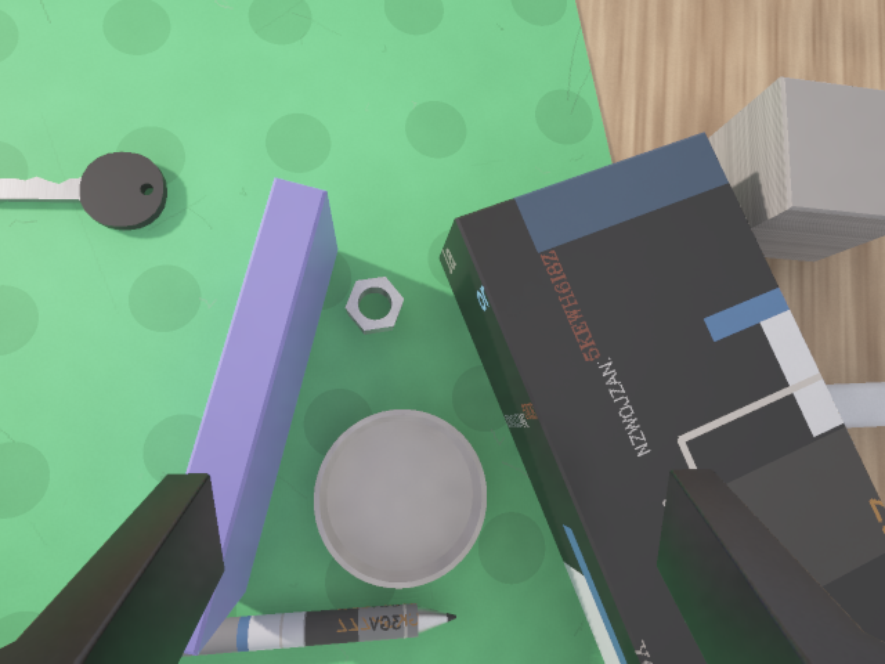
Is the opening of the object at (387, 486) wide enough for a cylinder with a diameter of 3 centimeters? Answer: Yes
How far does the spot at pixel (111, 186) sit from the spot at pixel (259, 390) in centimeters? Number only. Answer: 10
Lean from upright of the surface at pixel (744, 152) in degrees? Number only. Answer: 0
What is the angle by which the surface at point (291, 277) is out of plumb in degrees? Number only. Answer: 88
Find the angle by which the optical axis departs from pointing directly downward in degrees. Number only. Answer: 12
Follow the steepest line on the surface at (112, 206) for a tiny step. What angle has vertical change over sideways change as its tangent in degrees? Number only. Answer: 0
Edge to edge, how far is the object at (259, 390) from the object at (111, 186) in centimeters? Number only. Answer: 4
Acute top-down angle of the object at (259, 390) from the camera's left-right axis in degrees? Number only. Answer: 77
